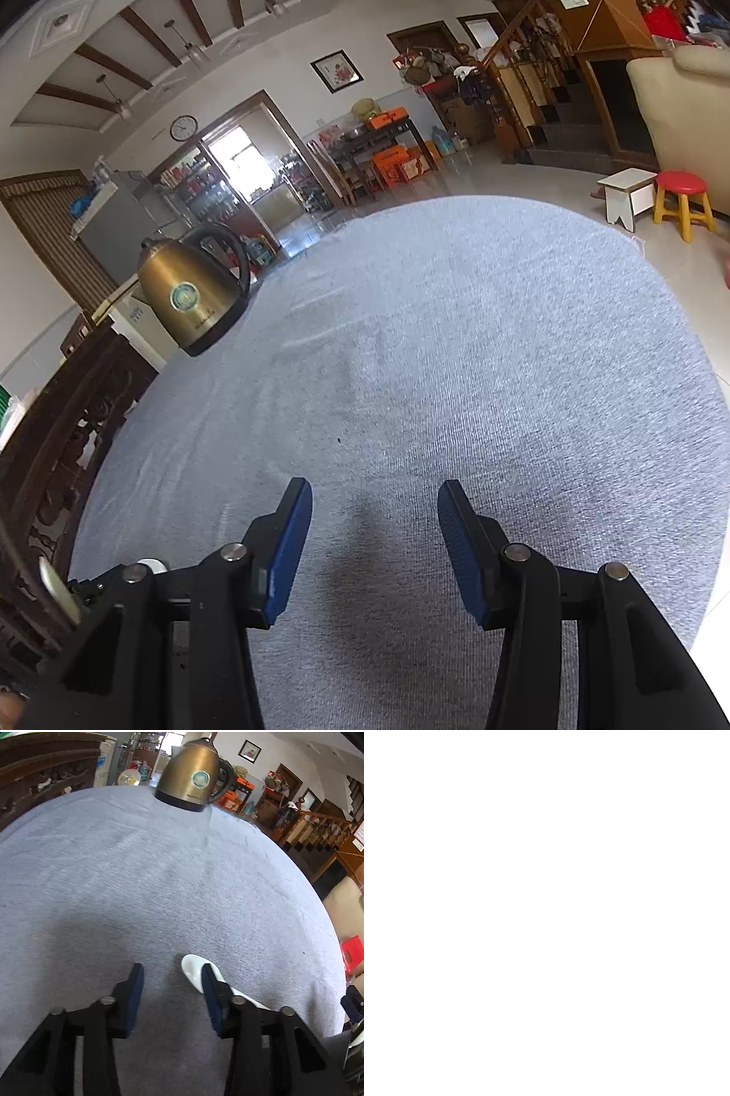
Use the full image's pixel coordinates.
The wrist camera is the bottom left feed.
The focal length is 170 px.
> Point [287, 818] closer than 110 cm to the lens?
no
